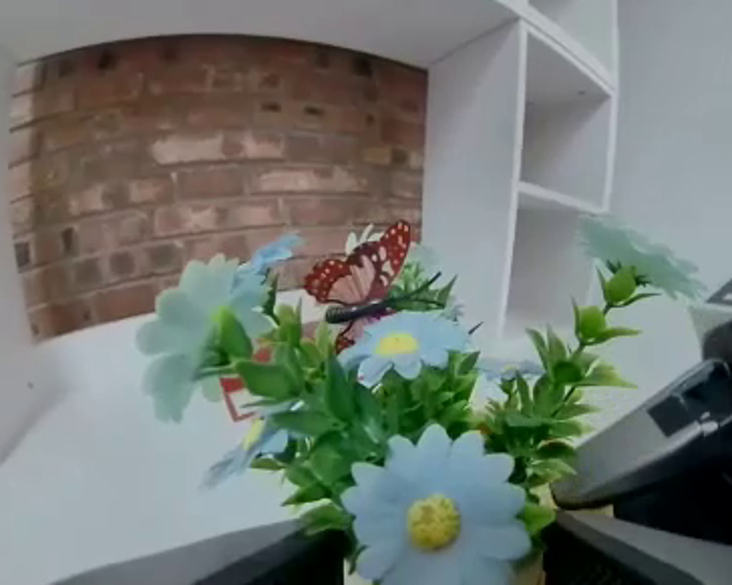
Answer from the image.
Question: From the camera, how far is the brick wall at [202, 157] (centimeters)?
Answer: 51.9 cm

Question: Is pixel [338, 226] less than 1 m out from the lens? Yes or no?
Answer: yes

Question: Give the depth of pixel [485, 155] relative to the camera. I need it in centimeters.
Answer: 43.4 cm

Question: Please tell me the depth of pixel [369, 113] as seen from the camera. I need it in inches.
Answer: 24.1 in

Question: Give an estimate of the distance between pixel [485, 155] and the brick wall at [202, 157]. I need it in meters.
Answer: 0.460 m

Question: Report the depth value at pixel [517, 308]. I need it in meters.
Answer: 0.663 m

